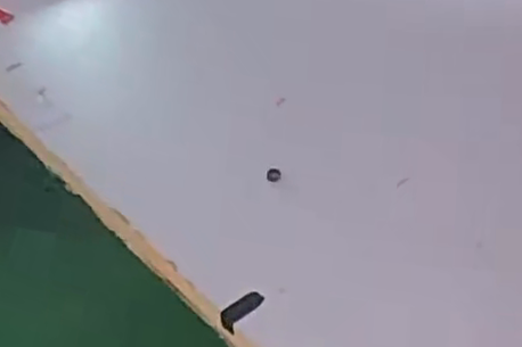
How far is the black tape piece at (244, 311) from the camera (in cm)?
36.4
